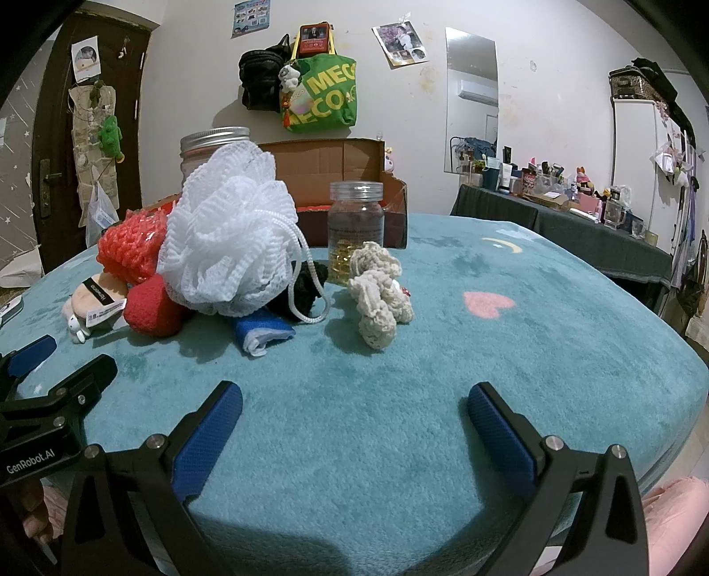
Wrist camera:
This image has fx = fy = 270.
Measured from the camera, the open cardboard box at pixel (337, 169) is 471 mm away.
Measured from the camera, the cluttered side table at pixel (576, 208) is 912 mm away.
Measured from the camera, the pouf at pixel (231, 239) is 105 mm away.
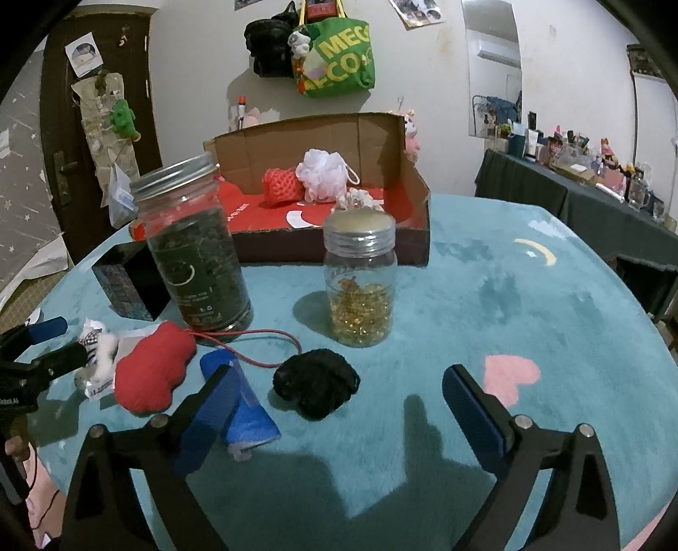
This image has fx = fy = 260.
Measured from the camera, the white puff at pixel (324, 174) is 350 mm away.
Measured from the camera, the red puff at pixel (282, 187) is 353 mm away.
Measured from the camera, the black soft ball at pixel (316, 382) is 118 mm away.
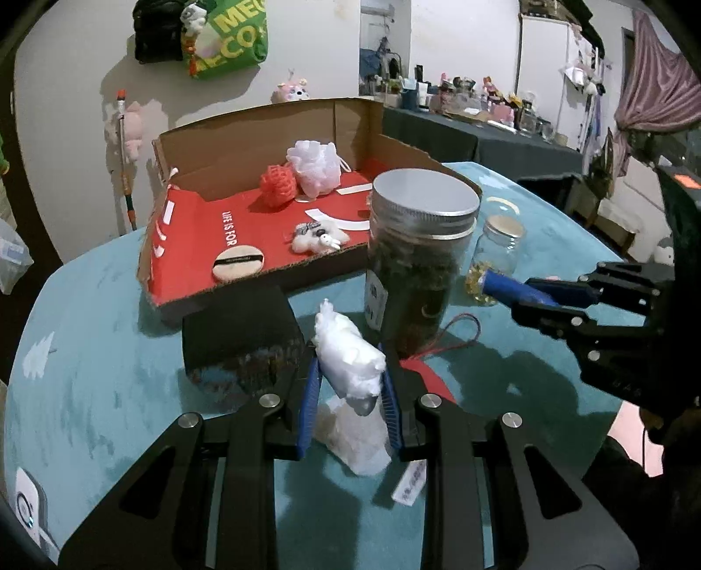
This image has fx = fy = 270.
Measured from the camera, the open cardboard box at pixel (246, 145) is 359 mm away.
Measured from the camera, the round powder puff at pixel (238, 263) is 253 mm away.
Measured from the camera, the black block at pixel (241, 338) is 132 mm away.
